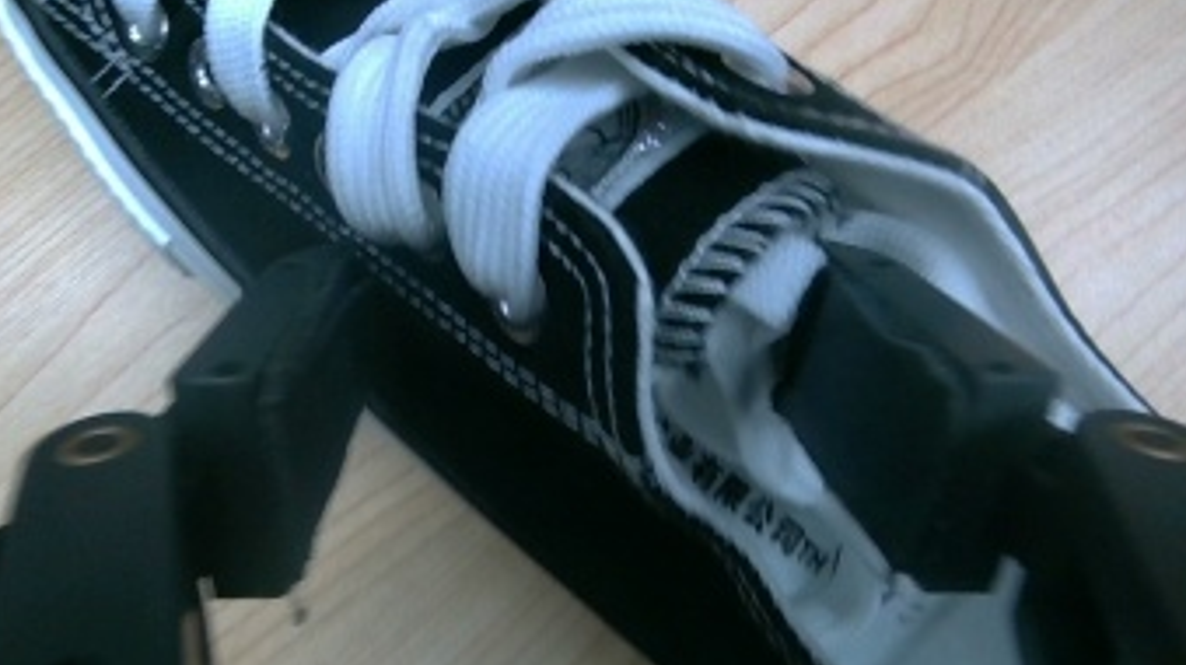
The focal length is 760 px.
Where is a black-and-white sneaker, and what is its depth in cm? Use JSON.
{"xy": [411, 78], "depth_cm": 9.9}
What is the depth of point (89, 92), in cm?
12.5
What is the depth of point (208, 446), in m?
0.072
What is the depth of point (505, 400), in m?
0.111
